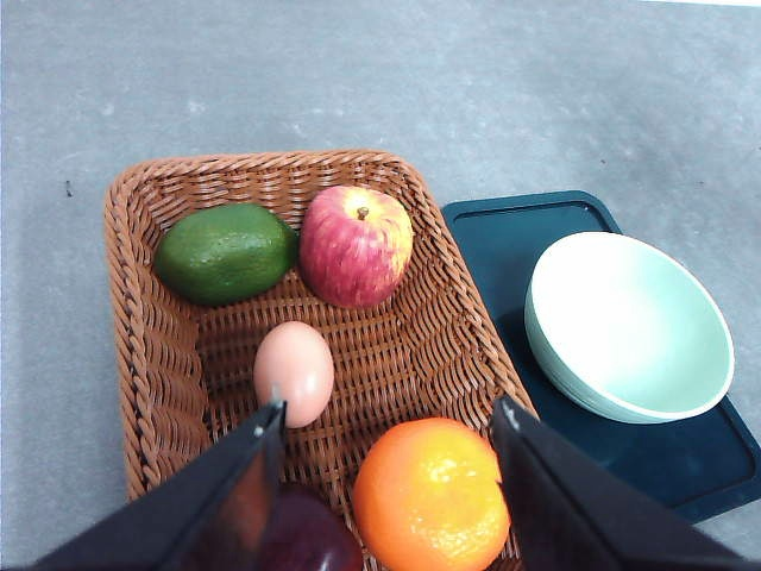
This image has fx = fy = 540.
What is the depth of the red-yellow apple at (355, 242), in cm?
34.2
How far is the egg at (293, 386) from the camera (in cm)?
29.5
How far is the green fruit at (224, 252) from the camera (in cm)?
31.2
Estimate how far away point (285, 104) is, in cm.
48.2
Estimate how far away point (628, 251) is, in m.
0.399
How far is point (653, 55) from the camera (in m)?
0.691
